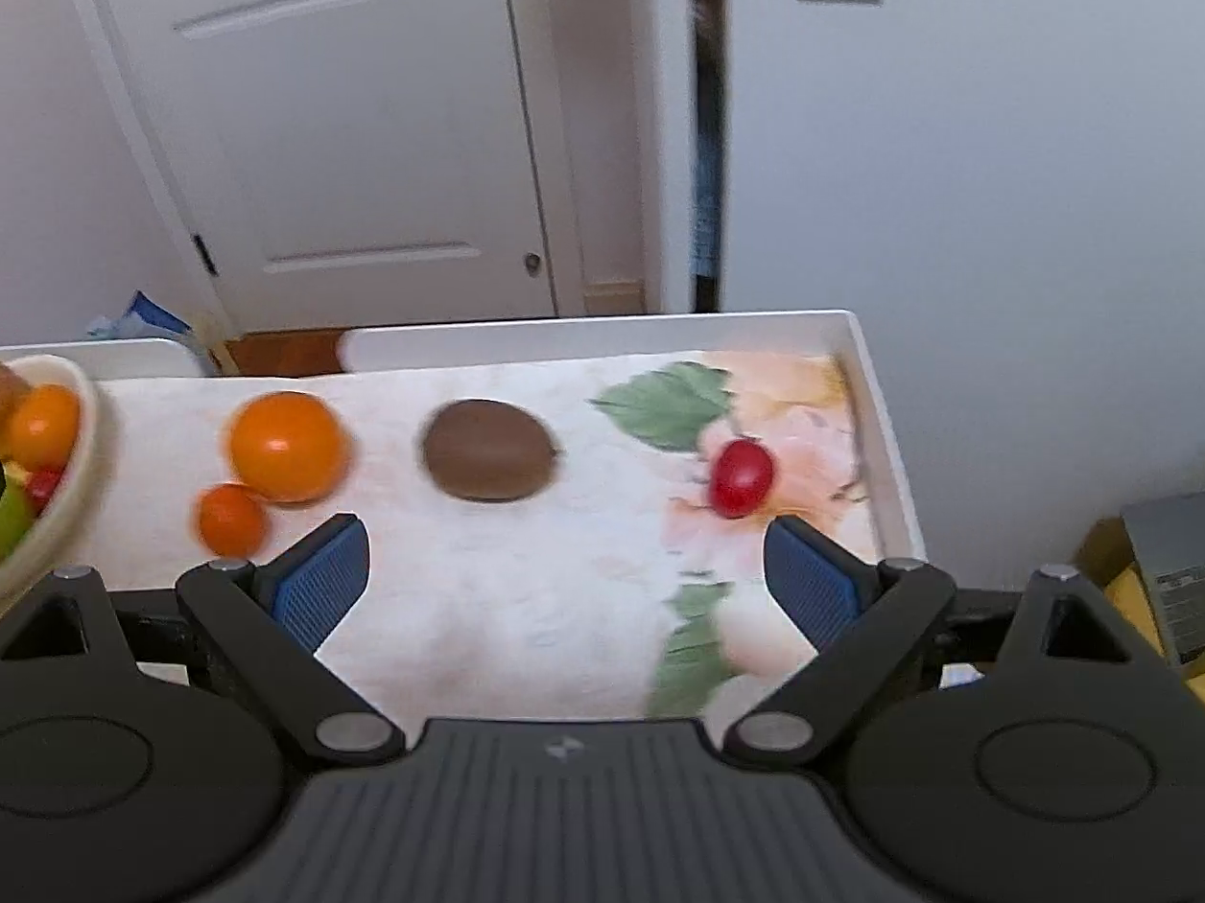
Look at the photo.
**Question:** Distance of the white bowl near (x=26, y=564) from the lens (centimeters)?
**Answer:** 29.3 centimeters

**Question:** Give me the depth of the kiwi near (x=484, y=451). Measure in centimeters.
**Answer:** 31.6 centimeters

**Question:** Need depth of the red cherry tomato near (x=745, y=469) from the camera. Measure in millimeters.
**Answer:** 303 millimeters

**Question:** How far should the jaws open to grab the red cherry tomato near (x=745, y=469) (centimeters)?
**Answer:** 2.7 centimeters

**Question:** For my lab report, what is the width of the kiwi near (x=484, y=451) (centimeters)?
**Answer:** 6.2 centimeters

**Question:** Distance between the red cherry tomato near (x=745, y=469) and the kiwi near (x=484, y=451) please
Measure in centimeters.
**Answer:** 11.5 centimeters

